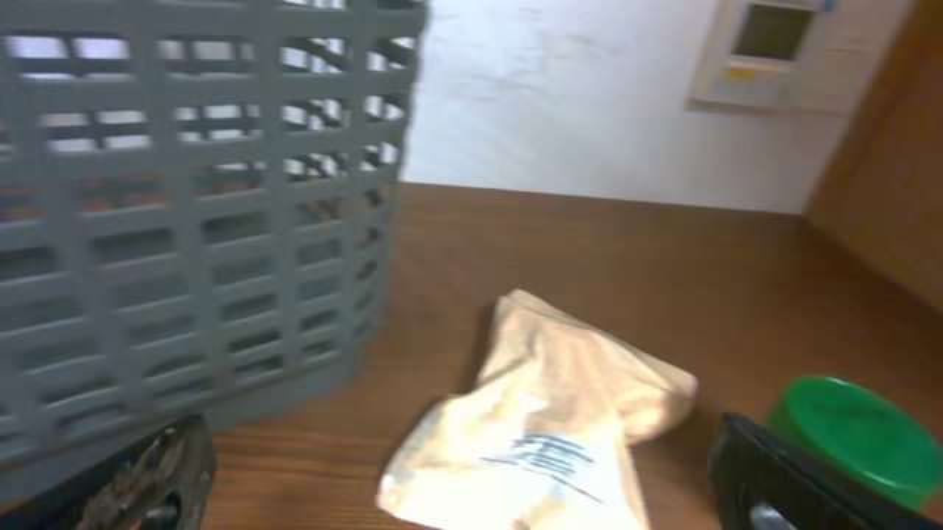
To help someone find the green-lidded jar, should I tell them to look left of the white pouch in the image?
No.
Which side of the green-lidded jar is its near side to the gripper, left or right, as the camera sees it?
Left.
